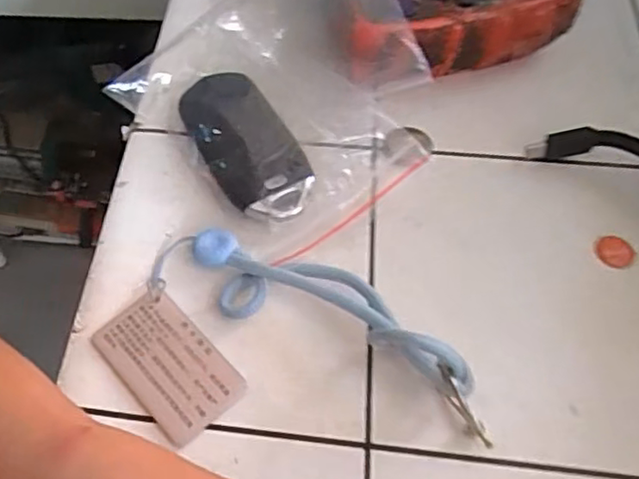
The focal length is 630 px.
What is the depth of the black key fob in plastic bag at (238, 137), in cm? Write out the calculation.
Opposite edges: (197, 80), (297, 215)
Actual span ≈ 6.5 cm
Apparent span = √((297 - 197)² + (215 - 80)²) = 168 px
Depth = focal length × actual span / apparent span = 630 × 6.5 / 168 = 24.4 cm
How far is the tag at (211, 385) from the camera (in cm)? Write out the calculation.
Opposite edges: (98, 352), (458, 354)
Actual span ≈ 11.5 cm
Apparent span = √((458 - 98)² + (354 - 352)²) = 360 px
Depth = focal length × actual span / apparent span = 630 × 11.5 / 360 = 20.1 cm
